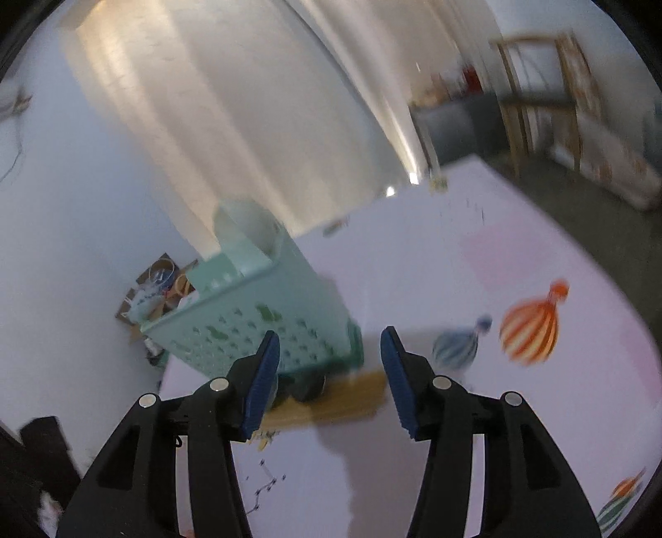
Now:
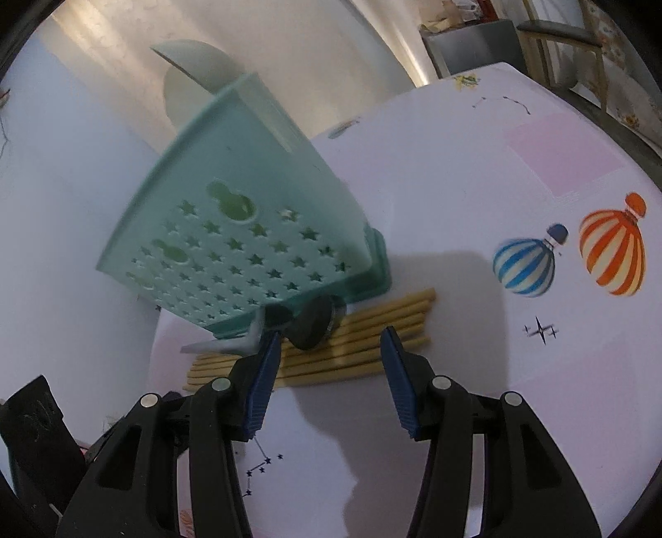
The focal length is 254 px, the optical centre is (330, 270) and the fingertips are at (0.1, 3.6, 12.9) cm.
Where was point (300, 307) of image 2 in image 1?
[301, 376]
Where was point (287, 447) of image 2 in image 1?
[290, 471]
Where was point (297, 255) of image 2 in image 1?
[303, 344]
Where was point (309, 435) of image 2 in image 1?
[308, 462]
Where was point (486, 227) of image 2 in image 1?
[432, 320]
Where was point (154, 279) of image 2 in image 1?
[195, 347]
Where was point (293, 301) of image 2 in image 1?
[297, 371]
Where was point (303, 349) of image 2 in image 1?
[302, 401]
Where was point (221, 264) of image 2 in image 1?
[251, 345]
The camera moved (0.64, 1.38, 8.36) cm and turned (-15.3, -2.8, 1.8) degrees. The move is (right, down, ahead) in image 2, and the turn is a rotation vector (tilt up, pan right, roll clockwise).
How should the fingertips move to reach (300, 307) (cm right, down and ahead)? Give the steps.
Same point in image 1: (301, 376)
Lens distortion: too large to triangulate
Depth ≈ 17.8 cm
Right of the camera = (x − centre x) × depth ÷ focal length = (300 − 330) × 17.8 ÷ 254 = -2.1 cm
Down from the camera = (y − centre y) × depth ÷ focal length = (307 − 270) × 17.8 ÷ 254 = 2.6 cm
Offset = (right, down, depth) − fingertips = (-2.1, 2.6, 17.8) − (0.1, 3.6, 12.9) = (-2.2, -1.0, 4.9) cm
Between the fingers? no
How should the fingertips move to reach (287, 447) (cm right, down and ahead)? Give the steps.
Same point in image 1: (290, 471)
Lens distortion: too large to triangulate
Depth ≈ 13.7 cm
Right of the camera ≈ -2.9 cm
Down from the camera ≈ 11.8 cm
Offset = (right, down, depth) − fingertips = (-2.9, 11.8, 13.7) − (0.1, 3.6, 12.9) = (-3.0, 8.2, 0.8) cm
Between the fingers? no
